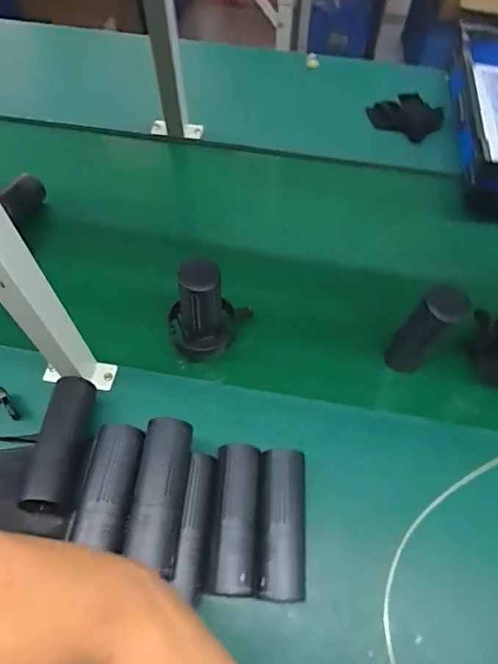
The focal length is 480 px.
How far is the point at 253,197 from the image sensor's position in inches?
40.79

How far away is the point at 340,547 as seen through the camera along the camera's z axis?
586 mm

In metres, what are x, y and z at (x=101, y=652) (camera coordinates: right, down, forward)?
(-0.081, 0.176, 0.263)

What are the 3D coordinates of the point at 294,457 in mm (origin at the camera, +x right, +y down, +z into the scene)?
(55, 154, 583)

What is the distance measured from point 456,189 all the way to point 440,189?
0.029 meters

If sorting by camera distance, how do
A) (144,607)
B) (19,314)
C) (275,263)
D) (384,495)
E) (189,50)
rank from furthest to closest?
(189,50)
(275,263)
(384,495)
(19,314)
(144,607)

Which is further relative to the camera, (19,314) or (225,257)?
(225,257)

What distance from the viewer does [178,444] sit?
0.556 meters

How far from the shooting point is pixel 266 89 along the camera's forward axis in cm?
132.2

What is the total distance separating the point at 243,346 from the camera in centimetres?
73.7

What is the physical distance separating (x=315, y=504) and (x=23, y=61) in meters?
1.384

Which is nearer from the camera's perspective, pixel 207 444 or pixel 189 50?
pixel 207 444

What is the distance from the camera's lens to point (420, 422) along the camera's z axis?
653 mm

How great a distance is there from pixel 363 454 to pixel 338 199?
0.575m

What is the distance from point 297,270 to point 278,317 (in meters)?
0.088

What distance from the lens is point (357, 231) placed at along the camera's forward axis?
1.013 metres

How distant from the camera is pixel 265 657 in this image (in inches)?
20.94

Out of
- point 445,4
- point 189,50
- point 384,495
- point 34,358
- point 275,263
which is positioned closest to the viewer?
point 384,495

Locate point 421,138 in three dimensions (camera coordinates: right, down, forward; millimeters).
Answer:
(359, -401, 992)

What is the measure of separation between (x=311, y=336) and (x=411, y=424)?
20.1 centimetres

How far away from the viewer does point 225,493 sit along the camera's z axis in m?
0.561

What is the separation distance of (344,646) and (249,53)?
1299mm

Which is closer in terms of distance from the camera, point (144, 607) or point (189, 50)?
point (144, 607)
